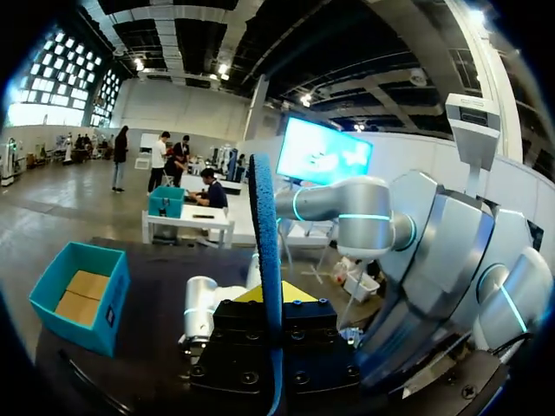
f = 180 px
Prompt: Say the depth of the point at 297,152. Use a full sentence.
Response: The point at 297,152 appears at a camera distance of 186.6 cm.

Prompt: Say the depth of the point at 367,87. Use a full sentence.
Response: The point at 367,87 appears at a camera distance of 446.5 cm.

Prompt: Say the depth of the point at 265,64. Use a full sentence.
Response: The point at 265,64 appears at a camera distance of 493.5 cm.

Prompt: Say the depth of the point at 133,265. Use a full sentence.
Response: The point at 133,265 appears at a camera distance of 60.9 cm.

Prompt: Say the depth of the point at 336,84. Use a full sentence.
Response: The point at 336,84 appears at a camera distance of 502.5 cm.

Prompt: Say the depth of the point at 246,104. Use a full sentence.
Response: The point at 246,104 appears at a camera distance of 699.9 cm.

